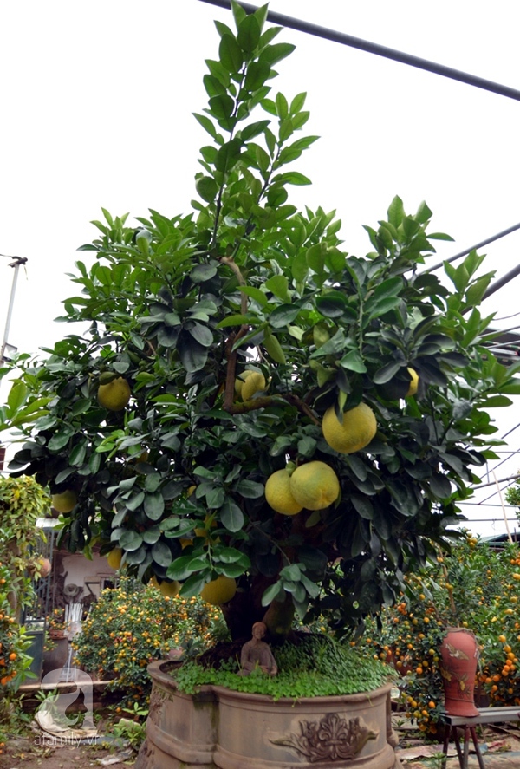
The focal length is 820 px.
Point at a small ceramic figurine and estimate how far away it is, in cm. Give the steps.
Position in the image: (257, 654)
Endpoints: (257, 622), (257, 667)
Size in the image = 667 - 622 = 45 px
True size ≈ 14.8 cm
Depth = focal length · true size / size in the image = 820 · 14.8 / 45 = 269.7 cm
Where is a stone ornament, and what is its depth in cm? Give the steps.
Position in the image: (329, 739)
Endpoints: (274, 744), (378, 733)
Size in the image = √((378 - 274)² + (744 - 733)²) = 105 px
True size ≈ 31.8 cm
Depth = focal length · true size / size in the image = 820 · 31.8 / 105 = 248.3 cm
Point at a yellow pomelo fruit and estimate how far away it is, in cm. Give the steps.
Position in the image: (349, 428)
Endpoints: (323, 437), (374, 420)
Size in the image = √((374 - 323)² + (437 - 420)²) = 54 px
True size ≈ 14.1 cm
Depth = focal length · true size / size in the image = 820 · 14.1 / 54 = 214.1 cm
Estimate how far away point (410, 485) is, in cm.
240.7
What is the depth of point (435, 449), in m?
2.343
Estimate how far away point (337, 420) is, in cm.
216.9
